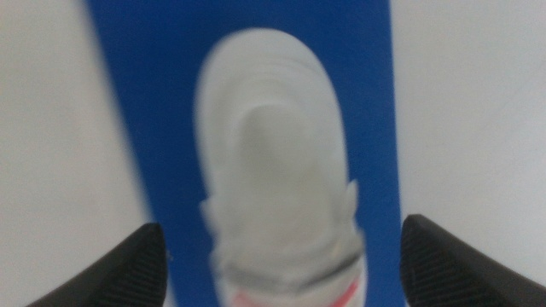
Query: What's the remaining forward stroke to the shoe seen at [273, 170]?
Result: Roughly 4.0 cm
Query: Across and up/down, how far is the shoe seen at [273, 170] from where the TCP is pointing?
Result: 0.5 cm to the left, then 0.8 cm up
